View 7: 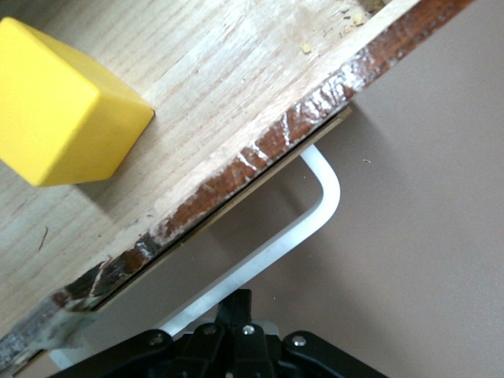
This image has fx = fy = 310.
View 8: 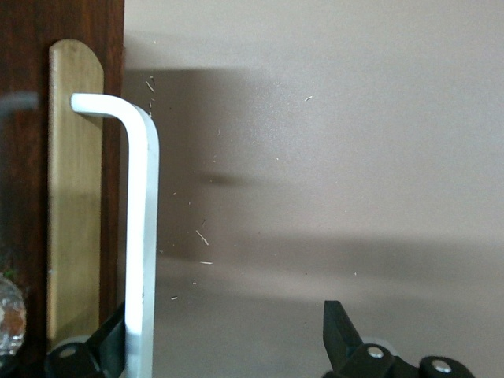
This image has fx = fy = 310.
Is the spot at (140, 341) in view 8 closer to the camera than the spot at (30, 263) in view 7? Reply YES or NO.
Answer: YES
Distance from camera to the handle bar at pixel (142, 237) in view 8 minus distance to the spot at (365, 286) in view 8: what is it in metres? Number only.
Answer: -0.139
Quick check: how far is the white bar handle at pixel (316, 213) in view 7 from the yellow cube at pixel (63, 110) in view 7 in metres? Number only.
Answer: 0.110
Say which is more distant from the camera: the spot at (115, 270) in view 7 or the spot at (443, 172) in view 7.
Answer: spot at (443, 172) in view 7
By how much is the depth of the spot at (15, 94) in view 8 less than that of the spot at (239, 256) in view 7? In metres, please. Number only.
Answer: 0.181
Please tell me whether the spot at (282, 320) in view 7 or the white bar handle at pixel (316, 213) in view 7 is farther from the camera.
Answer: spot at (282, 320) in view 7
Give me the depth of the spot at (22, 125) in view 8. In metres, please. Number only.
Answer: 0.111
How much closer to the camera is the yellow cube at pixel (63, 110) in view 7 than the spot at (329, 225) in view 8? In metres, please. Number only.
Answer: 0.135
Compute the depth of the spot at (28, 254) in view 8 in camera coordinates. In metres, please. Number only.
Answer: 0.114
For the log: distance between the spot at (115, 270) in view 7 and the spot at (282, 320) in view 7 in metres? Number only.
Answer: 0.215
